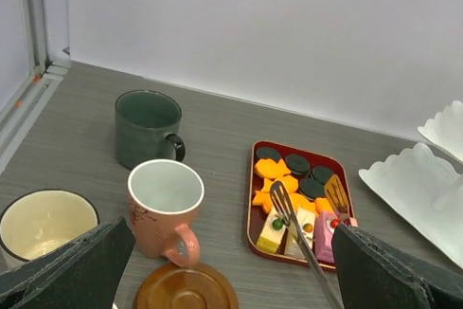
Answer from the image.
**Is the pink mug at 165,187 beyond where the jaws end up after a 3.7 inches advance along their pointing direction?**
Yep.

**From the tips of the fingers, how far forward along the approach axis is the cream mug at 44,219, in inches? Reply in plain English.**
5.5 inches or so.

**Need the left-right offset of the pink mug at 165,187 wrt the fingertips. Give it in inches. Reply in plain English.**
That's 3.2 inches to the left.

**In the direction the fingers point, how far is the tray at 255,214 ahead of the jaws, in inches? Reply in plain English.**
Roughly 9.2 inches ahead of the tips.

**Camera view: the dark green mug at 148,116 left or right of the gripper? Reply in plain English.**
For the dark green mug at 148,116, it's left.

**The cream mug at 44,219, left of the hand or right of it? Reply in plain English.**
Left, that's it.

